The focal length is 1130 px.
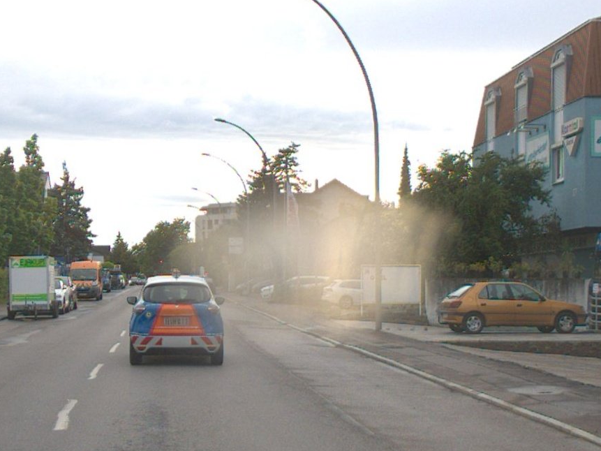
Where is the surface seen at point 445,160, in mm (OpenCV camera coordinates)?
(5864, -2525, 46656)

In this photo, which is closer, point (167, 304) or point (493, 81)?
point (167, 304)

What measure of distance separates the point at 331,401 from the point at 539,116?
37863mm

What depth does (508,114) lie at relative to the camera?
55.1m

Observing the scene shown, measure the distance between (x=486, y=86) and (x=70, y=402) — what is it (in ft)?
158

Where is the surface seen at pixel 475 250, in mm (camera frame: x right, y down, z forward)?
(6925, 992, 45513)

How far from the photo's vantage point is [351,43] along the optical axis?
111 feet

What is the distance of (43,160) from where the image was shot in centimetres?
7731

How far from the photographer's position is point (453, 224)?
1797 inches

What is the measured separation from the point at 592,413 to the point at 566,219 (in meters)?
34.7

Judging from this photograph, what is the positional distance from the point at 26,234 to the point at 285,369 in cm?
4943

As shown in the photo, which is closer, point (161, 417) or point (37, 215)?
point (161, 417)

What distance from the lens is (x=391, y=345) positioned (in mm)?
25612

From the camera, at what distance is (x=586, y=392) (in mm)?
15650

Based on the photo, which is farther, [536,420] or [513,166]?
[513,166]

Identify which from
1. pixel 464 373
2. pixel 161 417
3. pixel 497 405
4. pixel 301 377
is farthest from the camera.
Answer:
pixel 464 373

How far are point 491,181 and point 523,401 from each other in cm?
3205

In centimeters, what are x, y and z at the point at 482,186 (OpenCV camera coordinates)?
(728, -149, 4615)

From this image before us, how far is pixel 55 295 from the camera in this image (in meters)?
45.2

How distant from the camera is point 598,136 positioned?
45146 millimetres

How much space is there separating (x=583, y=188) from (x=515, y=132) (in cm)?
865

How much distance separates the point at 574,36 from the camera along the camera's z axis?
47734 mm

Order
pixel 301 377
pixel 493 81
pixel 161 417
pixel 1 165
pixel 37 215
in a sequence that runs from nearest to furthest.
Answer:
pixel 161 417
pixel 301 377
pixel 493 81
pixel 1 165
pixel 37 215
